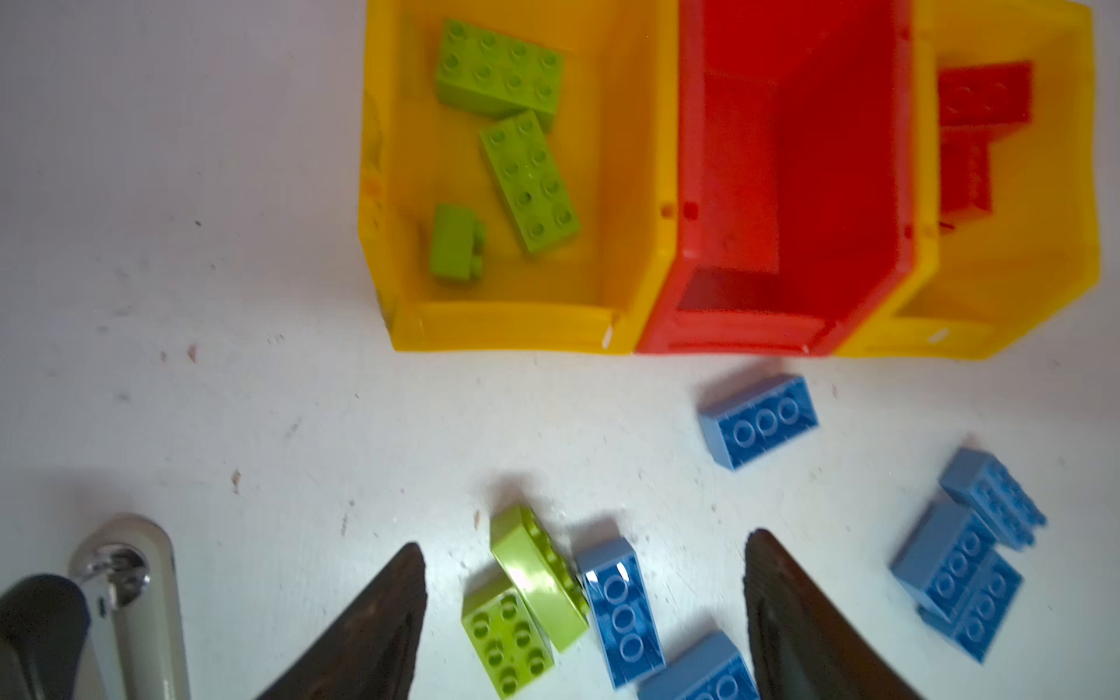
**For the yellow bin near (x=997, y=273) to end up at the green brick near (x=522, y=166), does it shift right or left? Format: JSON**
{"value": "left"}

**The yellow bin near (x=997, y=273) is fixed in place; which horizontal direction should the lime green lego near (x=499, y=76) be shifted to reach it? Format: JSON**
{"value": "right"}

**Would the green brick near (x=522, y=166) be narrow enough to fit between fingers spread 1 centimetre apart? Format: JSON**
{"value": false}

**To drag the yellow bin near (x=997, y=273) across to the lime green lego near (x=499, y=76), does it go up or down in the image? Format: JSON**
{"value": "up"}

**To be placed on the yellow bin near (x=997, y=273), does the green brick near (x=522, y=166) have to go down or up in the frame? Format: JSON**
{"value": "down"}

